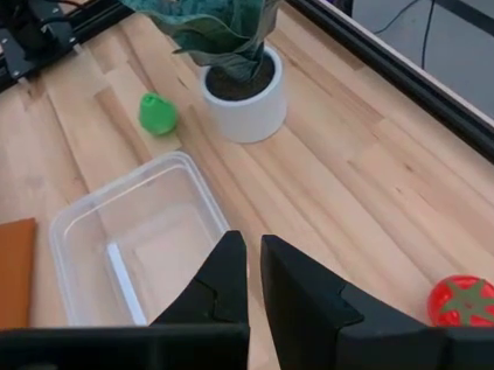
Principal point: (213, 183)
How many metres is the potted plant from the camera along each axis? The axes are x right, y down, z forward; give signed x, y, z. -> (0.005, -0.133, 0.304)
